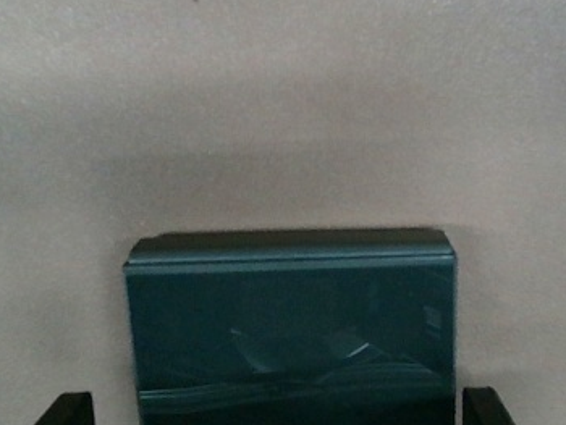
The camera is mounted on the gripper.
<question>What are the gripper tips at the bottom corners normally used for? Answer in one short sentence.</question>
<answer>They are used to grasp and hold things.</answer>
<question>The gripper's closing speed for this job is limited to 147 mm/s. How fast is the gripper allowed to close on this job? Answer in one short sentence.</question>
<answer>It may close at up to 147 mm/s.</answer>
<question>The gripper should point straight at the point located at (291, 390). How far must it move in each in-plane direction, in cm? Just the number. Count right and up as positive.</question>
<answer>[0.4, 1.4]</answer>
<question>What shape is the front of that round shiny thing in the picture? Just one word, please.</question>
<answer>Rectangular</answer>
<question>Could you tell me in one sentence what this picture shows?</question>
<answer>A glossy, dark teal, rectangular object sits on a plain greyish-beige surface, with two gripper tips at the bottom edge.</answer>
